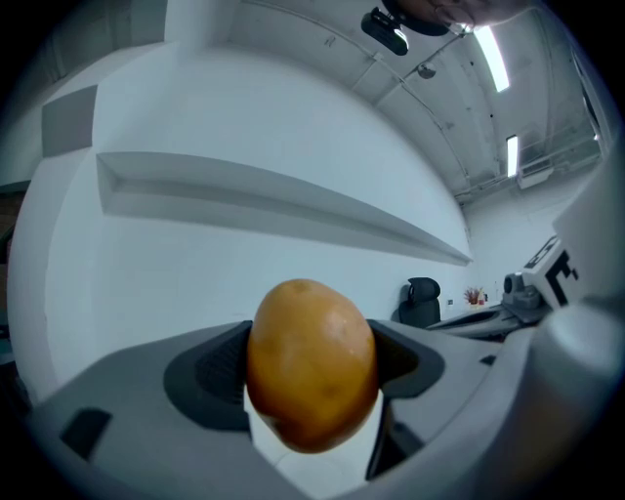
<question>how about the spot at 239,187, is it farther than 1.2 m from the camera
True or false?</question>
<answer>False</answer>
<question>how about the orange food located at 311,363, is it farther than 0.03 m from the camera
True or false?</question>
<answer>True</answer>
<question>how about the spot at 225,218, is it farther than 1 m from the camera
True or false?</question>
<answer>False</answer>
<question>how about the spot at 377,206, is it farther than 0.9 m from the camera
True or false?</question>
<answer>False</answer>
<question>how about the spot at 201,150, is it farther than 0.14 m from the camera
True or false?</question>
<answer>True</answer>
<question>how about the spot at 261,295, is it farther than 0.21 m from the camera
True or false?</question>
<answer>True</answer>
